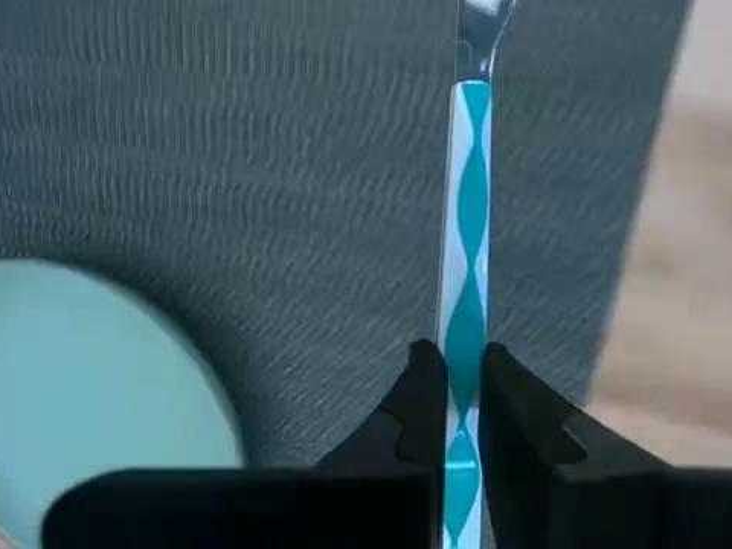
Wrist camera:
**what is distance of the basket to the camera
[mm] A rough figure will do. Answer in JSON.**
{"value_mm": null}

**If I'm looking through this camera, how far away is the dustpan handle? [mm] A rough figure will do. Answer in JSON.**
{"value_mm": null}

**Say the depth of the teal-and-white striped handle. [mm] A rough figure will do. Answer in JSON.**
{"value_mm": 100}

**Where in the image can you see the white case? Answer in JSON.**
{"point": null}

